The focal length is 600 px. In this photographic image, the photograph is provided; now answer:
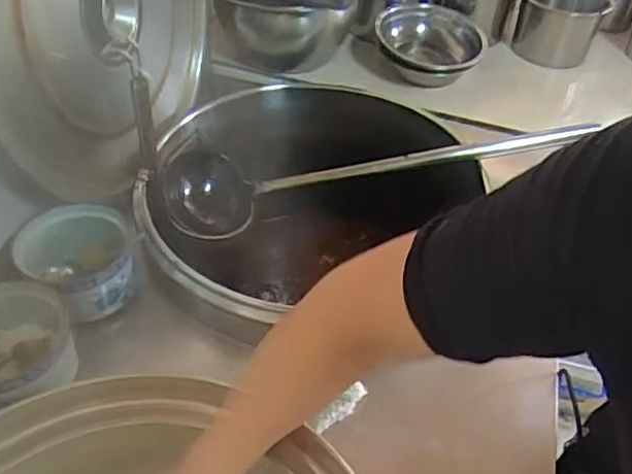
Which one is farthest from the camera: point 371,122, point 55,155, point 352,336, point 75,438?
point 371,122

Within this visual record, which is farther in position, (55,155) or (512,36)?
(512,36)

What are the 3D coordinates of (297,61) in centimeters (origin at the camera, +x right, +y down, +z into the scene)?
(-3.5, -33.2, 113.9)

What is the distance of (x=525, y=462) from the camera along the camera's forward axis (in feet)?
1.891

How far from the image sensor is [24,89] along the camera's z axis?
629mm

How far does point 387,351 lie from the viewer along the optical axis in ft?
1.458

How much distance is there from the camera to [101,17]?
69.7cm

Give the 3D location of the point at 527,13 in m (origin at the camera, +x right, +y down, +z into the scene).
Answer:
(0.452, -0.477, 1.266)

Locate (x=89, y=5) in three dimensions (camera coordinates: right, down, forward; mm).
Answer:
(-251, -256, 677)

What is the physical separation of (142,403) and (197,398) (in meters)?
0.054

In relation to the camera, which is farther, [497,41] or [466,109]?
[497,41]

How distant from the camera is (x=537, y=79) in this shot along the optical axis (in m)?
1.233

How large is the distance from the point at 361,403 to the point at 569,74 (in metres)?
0.942

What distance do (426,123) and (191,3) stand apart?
424 millimetres

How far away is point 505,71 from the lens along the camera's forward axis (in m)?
1.222

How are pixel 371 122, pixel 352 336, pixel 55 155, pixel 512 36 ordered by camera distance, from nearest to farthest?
pixel 352 336 → pixel 55 155 → pixel 371 122 → pixel 512 36

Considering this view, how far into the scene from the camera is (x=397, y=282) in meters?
0.412

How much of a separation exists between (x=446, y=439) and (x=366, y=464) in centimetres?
8.5

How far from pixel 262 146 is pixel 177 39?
0.241 m

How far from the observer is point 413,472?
1.962 ft

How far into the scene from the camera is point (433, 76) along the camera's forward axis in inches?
43.92

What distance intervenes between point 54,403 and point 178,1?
64.3 cm

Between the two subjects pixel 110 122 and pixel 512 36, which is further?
pixel 512 36
